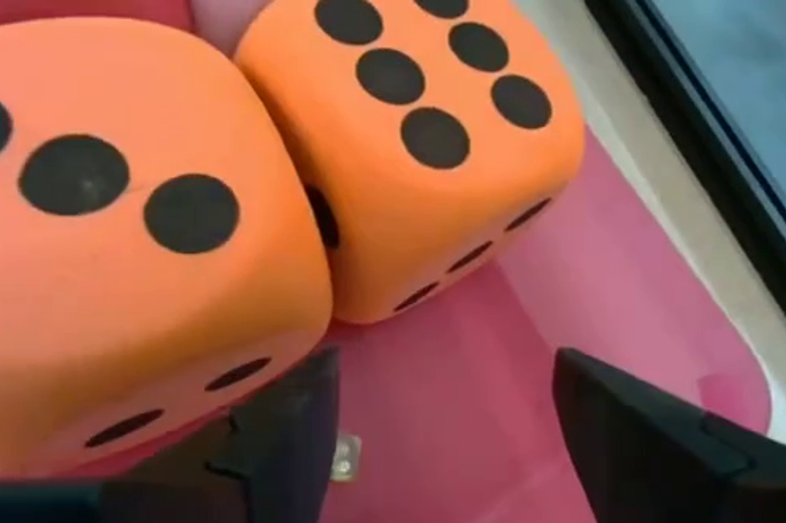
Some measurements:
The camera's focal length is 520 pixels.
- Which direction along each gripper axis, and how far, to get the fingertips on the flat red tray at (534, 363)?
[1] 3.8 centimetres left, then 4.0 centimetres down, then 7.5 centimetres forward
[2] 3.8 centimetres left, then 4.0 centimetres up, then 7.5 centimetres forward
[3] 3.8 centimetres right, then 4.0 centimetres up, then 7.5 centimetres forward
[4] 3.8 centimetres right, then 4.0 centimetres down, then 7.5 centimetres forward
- 4
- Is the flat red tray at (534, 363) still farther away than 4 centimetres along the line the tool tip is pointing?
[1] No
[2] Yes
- 2
